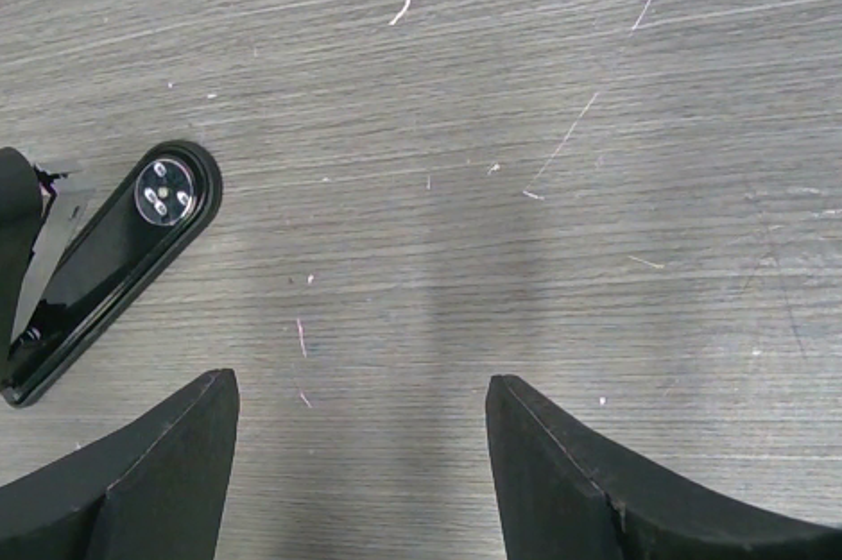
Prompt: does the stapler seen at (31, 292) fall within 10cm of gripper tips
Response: nope

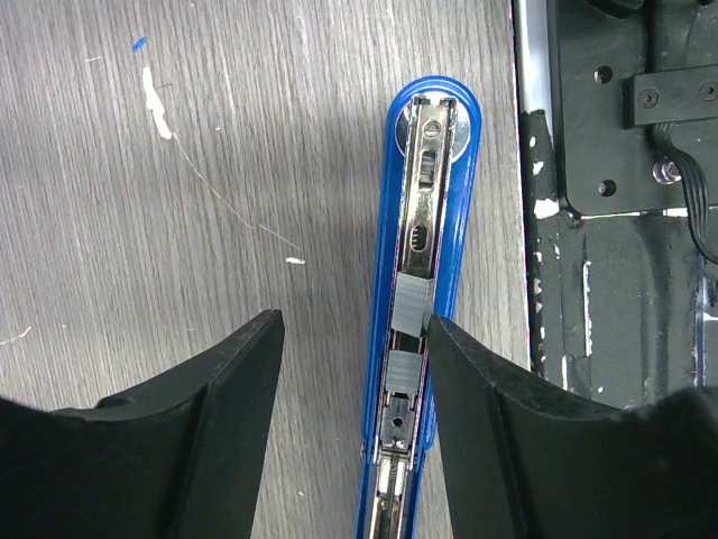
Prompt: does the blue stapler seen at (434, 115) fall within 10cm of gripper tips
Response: yep

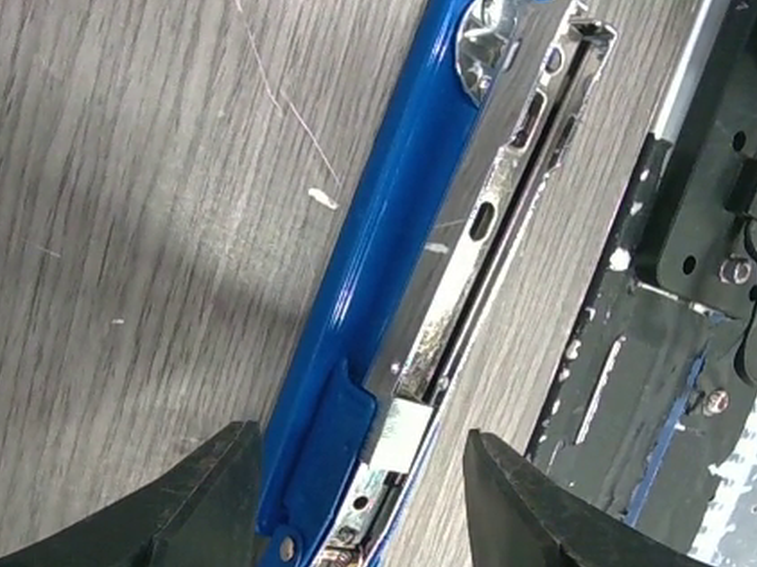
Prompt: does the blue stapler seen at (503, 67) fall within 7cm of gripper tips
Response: nope

